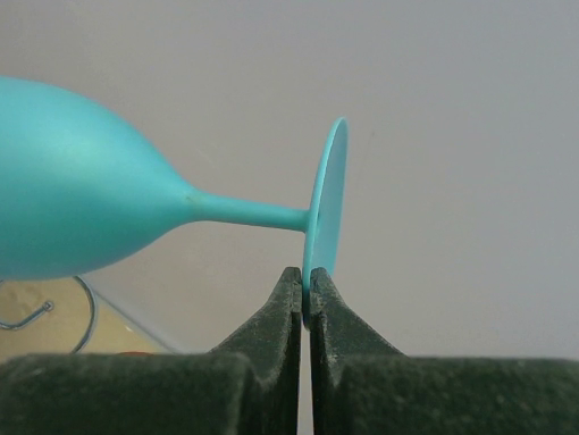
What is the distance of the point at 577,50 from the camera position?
1.088ft

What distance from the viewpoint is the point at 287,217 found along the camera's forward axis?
16.1cm

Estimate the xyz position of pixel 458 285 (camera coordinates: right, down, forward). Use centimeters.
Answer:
(18.7, 7.5, 48.4)

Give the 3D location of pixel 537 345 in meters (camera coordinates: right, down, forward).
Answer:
(0.288, 0.149, 0.499)

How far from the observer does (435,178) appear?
42.1 centimetres

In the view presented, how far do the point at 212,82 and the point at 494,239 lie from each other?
12.44 inches

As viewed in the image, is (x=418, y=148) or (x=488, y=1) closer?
(x=488, y=1)

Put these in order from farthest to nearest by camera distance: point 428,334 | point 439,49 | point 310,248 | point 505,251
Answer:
point 428,334 → point 505,251 → point 439,49 → point 310,248

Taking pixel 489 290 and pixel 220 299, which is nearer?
pixel 489 290

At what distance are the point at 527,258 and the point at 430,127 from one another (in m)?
0.17

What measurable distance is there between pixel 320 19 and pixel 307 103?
74 mm

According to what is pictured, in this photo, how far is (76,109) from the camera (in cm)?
16.1

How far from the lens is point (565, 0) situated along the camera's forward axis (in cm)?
31.7

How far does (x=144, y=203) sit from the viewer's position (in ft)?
0.53

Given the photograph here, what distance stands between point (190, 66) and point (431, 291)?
34.9 cm

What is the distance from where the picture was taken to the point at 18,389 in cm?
3.4

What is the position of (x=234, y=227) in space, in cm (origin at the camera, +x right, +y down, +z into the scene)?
(-6.3, 1.2, 51.9)

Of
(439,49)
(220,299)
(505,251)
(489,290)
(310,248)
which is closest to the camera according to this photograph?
(310,248)

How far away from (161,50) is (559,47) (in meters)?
0.34

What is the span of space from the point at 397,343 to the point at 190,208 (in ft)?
1.51

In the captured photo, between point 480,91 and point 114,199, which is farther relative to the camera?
point 480,91

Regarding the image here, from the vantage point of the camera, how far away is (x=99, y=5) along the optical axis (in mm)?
412

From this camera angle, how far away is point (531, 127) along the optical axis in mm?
371
